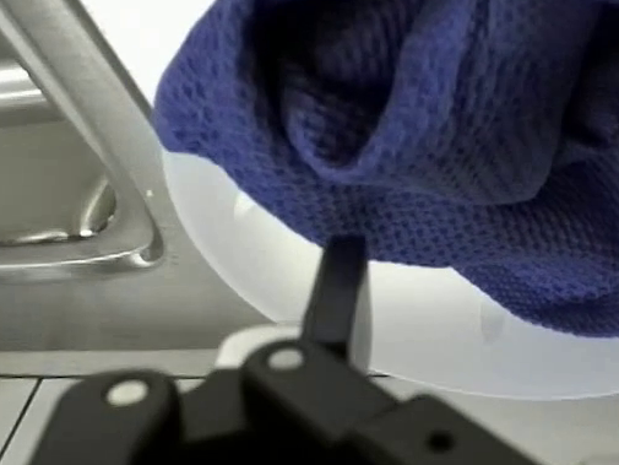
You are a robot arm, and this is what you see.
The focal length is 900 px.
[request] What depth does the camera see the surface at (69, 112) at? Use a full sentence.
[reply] The camera is separated from the surface at (69, 112) by 394 millimeters.
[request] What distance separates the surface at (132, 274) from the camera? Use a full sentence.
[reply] From where the picture was taken, the surface at (132, 274) is about 487 millimeters away.
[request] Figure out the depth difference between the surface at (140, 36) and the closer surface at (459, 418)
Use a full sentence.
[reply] The depth offset of the surface at (140, 36) relative to the surface at (459, 418) is 259 millimeters.
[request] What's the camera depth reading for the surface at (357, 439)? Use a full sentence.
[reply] The z-distance from the camera to the surface at (357, 439) is 94 millimeters.
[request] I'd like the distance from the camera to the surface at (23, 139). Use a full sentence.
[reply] The distance from the camera to the surface at (23, 139) is 531 millimeters.
